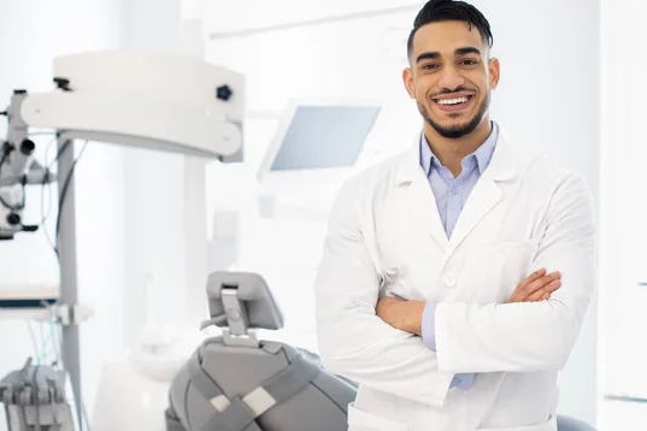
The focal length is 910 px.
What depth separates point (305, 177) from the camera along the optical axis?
2.74m

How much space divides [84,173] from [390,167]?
76.1 inches

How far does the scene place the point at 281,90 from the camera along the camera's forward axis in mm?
3386

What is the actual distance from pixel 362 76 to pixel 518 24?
758mm

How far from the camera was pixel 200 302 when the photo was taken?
2.42 metres

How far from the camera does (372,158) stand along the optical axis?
10.1ft

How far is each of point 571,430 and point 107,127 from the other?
1.25 m

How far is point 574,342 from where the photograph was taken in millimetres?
1622

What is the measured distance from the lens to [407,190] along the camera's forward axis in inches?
69.2

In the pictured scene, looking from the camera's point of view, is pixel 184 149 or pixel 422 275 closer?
pixel 422 275

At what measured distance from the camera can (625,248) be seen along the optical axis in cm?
253

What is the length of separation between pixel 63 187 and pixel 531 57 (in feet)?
4.37

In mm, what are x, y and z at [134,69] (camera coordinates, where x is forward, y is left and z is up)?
(2036, 422, 327)

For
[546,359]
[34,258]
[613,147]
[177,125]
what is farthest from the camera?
[34,258]

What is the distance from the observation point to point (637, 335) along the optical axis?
8.37ft

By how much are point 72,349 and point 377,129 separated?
1247mm

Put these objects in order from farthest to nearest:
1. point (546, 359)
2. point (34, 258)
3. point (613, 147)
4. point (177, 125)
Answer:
point (34, 258) > point (613, 147) > point (177, 125) > point (546, 359)

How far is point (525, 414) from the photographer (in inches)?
65.1

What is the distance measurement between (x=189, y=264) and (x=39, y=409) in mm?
517

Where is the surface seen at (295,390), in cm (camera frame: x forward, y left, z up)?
(205, 6, -39)

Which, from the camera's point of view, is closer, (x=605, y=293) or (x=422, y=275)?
(x=422, y=275)

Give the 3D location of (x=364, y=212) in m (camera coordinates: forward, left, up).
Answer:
(1.78, -0.08, 0.01)

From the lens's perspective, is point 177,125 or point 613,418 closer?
point 177,125
